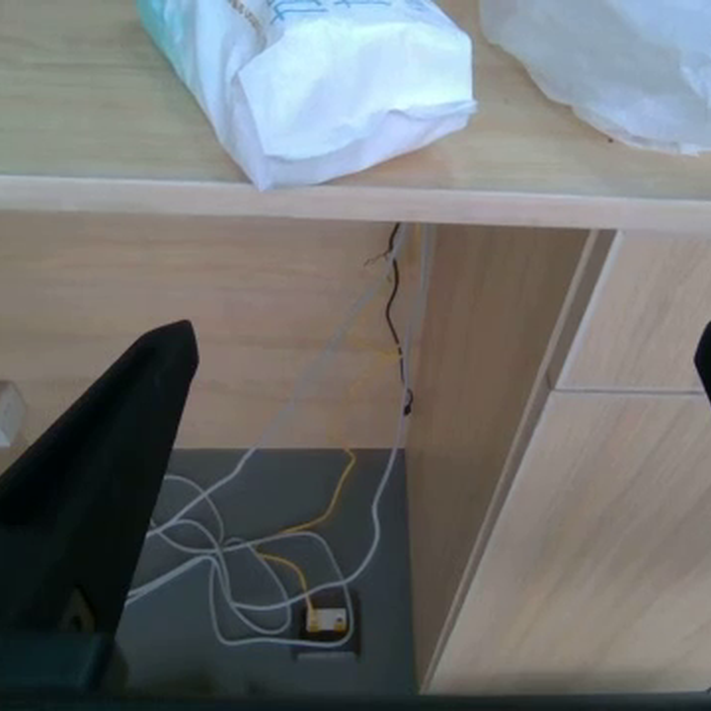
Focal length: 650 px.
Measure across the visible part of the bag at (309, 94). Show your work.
Actual span ≈ 13.0 cm
Edges: (196, 94), (473, 94)
Span in pixels = 473 - 196 = 277 px
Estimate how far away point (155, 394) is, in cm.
10.8
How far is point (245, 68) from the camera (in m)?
0.260
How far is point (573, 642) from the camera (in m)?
0.828
